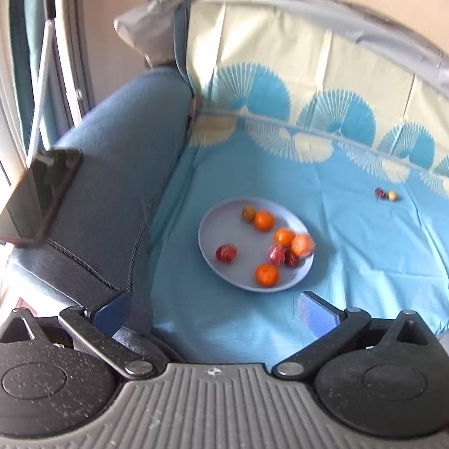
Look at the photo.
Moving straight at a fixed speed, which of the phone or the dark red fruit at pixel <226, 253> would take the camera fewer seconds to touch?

the phone

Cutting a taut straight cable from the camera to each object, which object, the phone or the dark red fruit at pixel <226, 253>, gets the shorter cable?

the phone

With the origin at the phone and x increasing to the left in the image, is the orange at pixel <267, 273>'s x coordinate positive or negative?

negative

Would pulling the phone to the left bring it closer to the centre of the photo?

no

